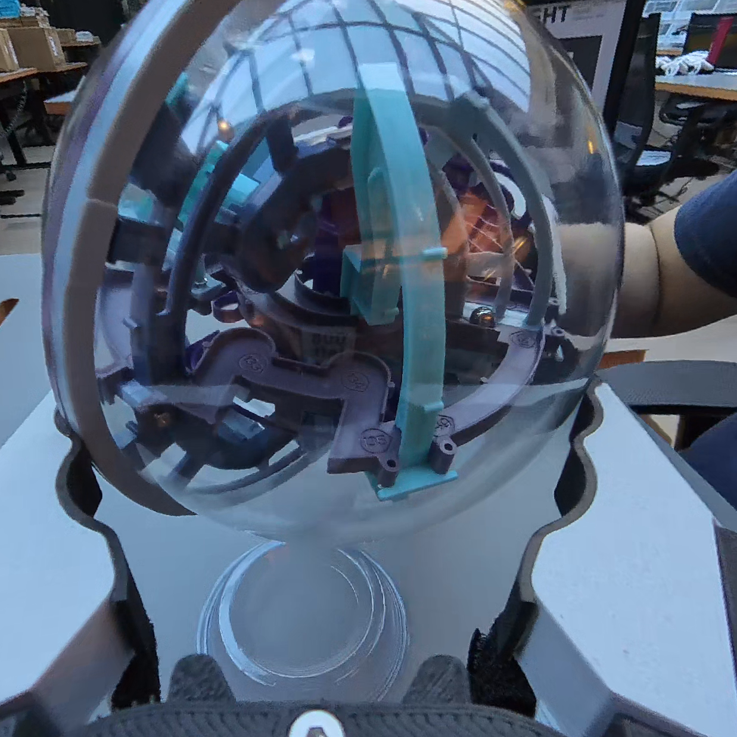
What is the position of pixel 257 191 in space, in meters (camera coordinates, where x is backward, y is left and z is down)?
(-0.095, 0.022, -0.033)

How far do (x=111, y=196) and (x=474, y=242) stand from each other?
71 mm

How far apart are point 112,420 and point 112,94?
0.198 feet

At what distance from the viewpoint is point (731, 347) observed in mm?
1940

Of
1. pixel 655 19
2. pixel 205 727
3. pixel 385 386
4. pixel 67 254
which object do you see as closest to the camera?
pixel 205 727

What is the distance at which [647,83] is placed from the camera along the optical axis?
211.9 centimetres

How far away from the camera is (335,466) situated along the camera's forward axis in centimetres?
10.8

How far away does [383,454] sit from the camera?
0.353 ft

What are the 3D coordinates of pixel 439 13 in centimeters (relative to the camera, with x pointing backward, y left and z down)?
(-10.1, -1.3, -6.8)

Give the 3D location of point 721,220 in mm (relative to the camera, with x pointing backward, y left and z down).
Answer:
(-419, -277, -113)

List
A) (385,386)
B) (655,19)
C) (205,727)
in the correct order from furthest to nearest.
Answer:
(655,19) → (385,386) → (205,727)

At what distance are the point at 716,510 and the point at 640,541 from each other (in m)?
0.316

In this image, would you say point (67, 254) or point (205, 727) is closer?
point (205, 727)

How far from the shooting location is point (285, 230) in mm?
98

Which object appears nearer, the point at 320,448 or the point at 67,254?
the point at 67,254

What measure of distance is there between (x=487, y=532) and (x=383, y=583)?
0.253ft

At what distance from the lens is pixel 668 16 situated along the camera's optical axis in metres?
4.874

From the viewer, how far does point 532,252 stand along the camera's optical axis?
11.2 cm

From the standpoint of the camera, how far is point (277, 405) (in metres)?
0.104

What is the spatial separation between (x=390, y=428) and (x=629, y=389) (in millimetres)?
575

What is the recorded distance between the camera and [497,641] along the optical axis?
0.275ft

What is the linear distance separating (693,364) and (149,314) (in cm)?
71.6
